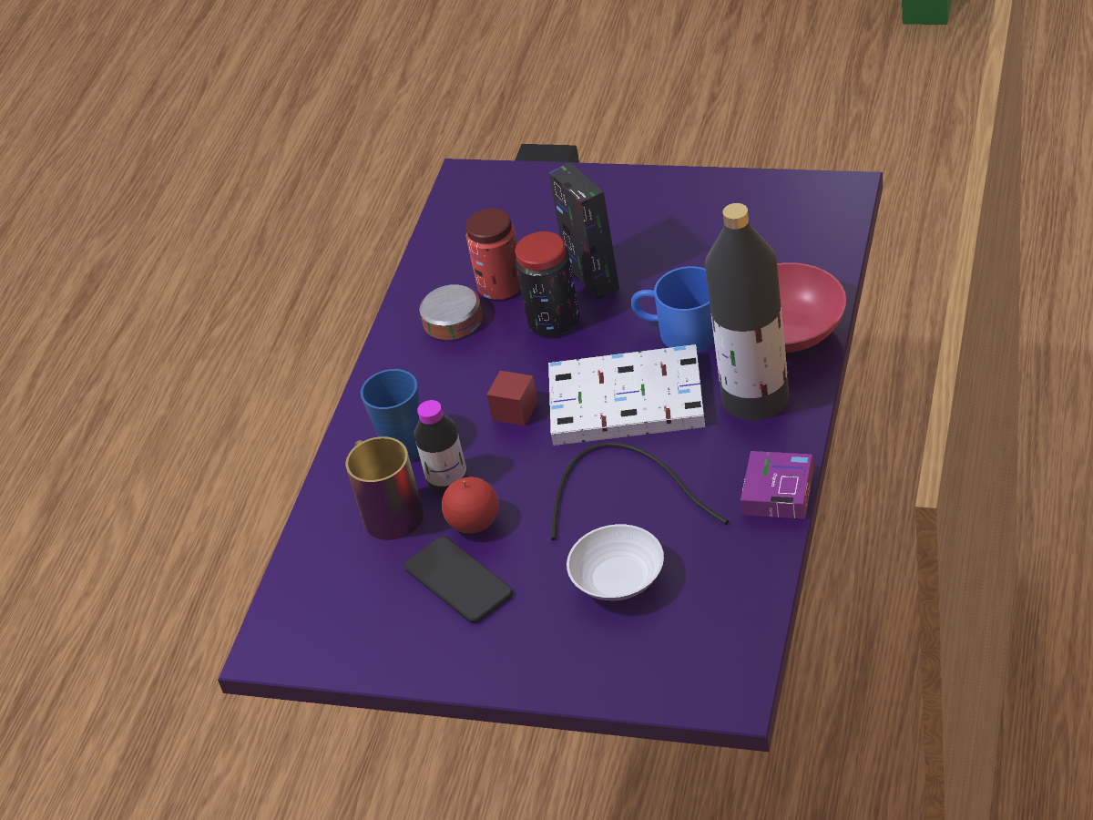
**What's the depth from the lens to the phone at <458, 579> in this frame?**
About 8.4 feet.

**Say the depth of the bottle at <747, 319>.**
About 8.4 feet.

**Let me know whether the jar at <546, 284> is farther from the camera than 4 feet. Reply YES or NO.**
YES.

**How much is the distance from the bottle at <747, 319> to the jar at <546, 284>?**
About 1.1 feet.

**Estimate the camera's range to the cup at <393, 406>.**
About 8.7 feet.

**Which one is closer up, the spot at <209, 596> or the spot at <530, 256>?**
The spot at <530, 256>.

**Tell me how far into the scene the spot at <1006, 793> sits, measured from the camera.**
About 10.6 feet.

